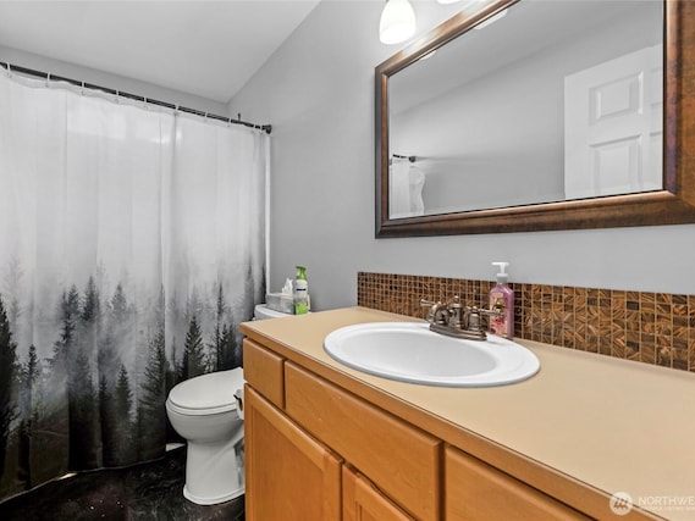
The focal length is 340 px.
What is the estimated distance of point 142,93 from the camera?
92.1 inches

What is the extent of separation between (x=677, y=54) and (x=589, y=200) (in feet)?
1.00

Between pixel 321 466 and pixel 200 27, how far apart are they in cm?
215

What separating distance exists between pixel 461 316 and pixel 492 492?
55cm

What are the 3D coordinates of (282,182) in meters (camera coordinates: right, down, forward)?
(-0.39, -0.47, 2.02)

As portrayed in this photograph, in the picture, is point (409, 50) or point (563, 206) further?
point (409, 50)

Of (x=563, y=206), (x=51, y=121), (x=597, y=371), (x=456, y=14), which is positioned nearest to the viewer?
(x=597, y=371)

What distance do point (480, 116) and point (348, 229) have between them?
2.27 ft

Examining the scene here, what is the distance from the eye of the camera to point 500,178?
1008 millimetres

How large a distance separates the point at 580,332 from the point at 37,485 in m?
2.26

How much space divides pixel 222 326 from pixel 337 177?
1116 millimetres

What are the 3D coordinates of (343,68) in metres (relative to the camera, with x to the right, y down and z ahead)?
(-0.02, -0.87, 1.54)

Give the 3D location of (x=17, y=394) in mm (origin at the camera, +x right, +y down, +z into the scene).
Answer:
(-1484, 603, 1453)

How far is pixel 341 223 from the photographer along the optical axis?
1575 mm

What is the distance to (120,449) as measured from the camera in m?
1.68

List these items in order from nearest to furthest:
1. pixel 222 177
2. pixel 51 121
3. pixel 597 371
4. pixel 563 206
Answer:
1. pixel 597 371
2. pixel 563 206
3. pixel 51 121
4. pixel 222 177

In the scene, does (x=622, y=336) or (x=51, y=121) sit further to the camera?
(x=51, y=121)

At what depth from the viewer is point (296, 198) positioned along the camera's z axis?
1.89 meters

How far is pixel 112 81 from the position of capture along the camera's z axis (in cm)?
223

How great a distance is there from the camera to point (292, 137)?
191 centimetres

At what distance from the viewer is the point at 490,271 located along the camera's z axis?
101cm

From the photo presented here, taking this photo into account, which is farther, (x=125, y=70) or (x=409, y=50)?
(x=125, y=70)

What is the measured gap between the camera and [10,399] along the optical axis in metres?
1.44
